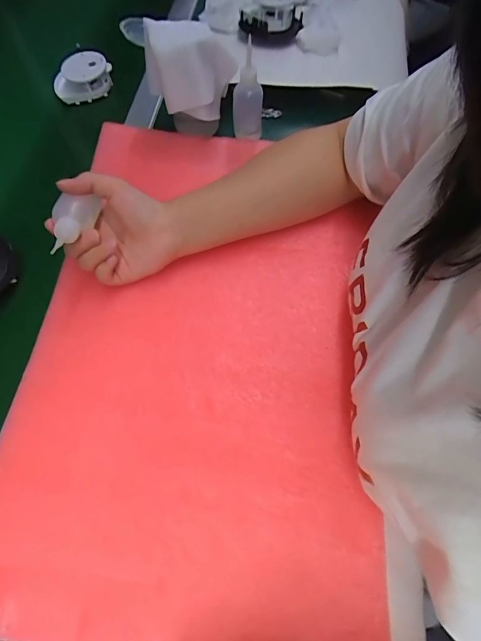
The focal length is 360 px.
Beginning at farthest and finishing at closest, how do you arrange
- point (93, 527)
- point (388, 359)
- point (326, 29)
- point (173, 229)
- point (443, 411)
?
point (326, 29)
point (173, 229)
point (93, 527)
point (388, 359)
point (443, 411)

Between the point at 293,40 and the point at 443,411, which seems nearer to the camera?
the point at 443,411

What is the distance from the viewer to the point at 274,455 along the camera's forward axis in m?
0.315

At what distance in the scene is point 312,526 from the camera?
11.62 inches

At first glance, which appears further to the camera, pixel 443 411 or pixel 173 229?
pixel 173 229

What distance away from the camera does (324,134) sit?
1.225ft

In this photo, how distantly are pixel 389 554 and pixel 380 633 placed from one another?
0.053 meters

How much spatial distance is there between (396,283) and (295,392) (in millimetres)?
136

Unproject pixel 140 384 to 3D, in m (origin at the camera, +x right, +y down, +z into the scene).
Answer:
(-0.095, 0.061, 0.338)

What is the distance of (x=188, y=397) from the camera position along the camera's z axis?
337mm

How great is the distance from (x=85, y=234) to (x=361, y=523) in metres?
0.346

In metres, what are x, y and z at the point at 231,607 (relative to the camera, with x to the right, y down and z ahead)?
(-0.007, 0.218, 0.270)

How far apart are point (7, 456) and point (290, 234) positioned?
0.353 meters

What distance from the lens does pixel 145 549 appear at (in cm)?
28.6

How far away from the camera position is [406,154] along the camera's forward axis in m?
0.303

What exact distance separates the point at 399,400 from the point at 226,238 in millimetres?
236

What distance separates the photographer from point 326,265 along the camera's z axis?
1.290 ft

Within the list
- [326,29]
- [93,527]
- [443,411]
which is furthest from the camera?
[326,29]

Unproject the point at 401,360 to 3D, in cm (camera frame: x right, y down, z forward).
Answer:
(11.0, 2.7, 24.4)

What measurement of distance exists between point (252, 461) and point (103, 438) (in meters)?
0.134

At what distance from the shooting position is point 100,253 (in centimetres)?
33.2

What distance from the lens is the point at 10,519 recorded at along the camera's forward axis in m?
0.293

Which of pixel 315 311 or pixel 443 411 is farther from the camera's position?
pixel 315 311
